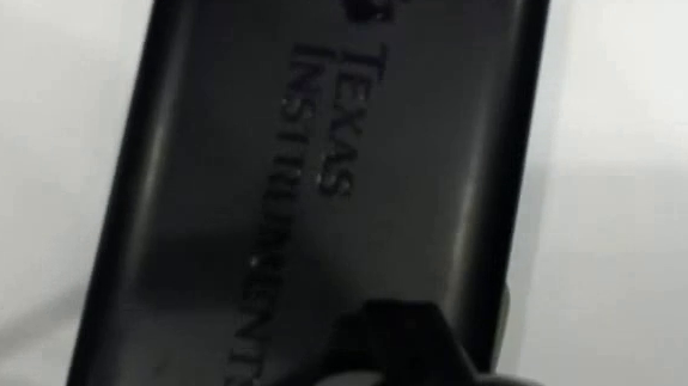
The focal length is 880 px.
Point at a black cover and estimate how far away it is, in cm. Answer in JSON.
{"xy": [315, 191], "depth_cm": 17.0}
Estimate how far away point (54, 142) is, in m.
0.197
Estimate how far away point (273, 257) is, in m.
0.169
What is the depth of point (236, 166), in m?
0.171
